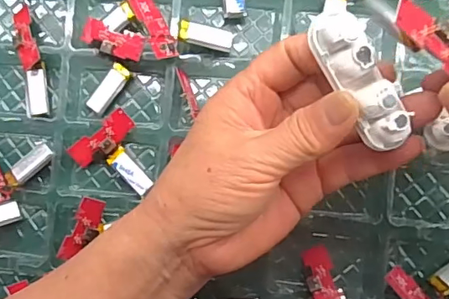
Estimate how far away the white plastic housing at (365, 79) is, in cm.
21.1
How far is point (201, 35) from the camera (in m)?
0.31
